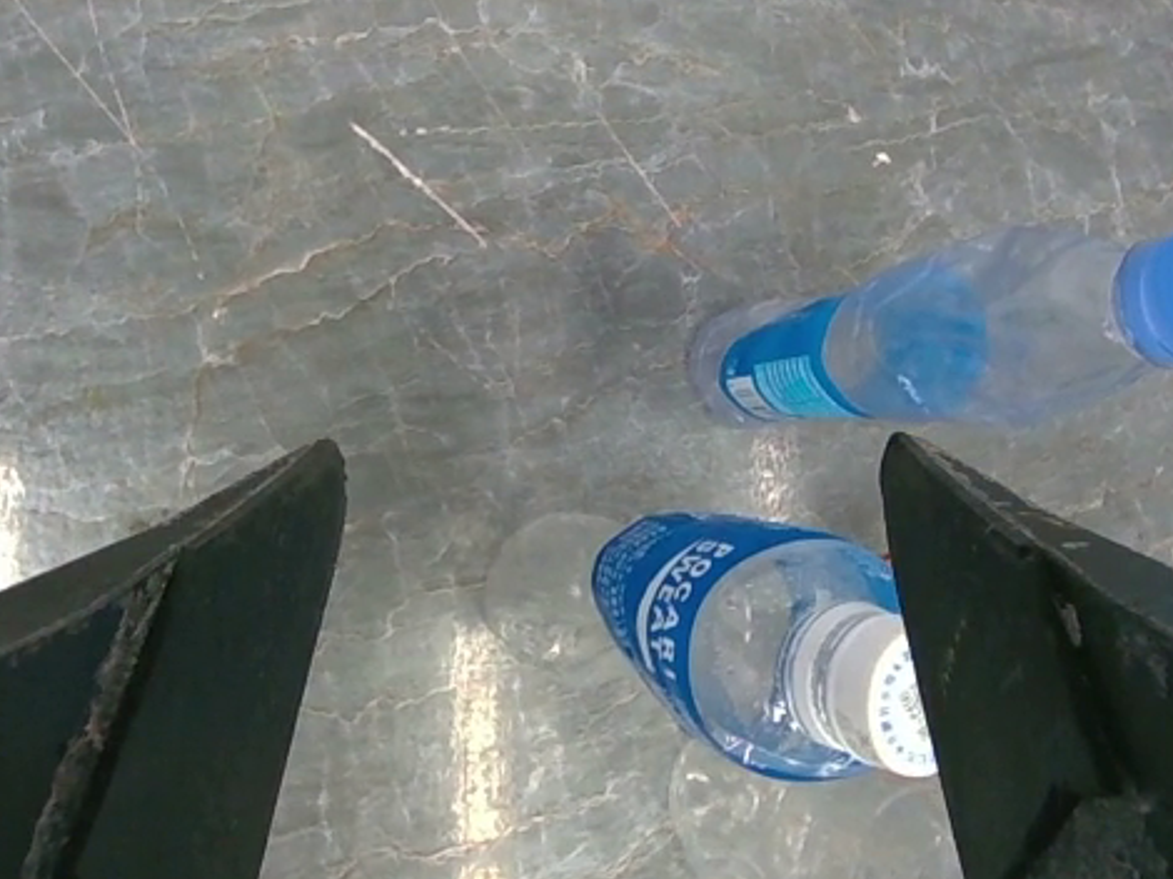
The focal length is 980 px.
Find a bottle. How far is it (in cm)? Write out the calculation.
Location: (1019, 325)
Edges: (955, 244), (1008, 424)
Size in the image = sqrt((1008 - 955)^2 + (424 - 244)^2) = 188 px
Actual size ≈ 5.6 cm
Depth = focal length * actual size / size in the image = 980 * 5.6 / 188 = 29.2 cm
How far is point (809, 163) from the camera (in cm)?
46.0
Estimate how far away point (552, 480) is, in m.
0.386
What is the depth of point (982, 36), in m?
0.520
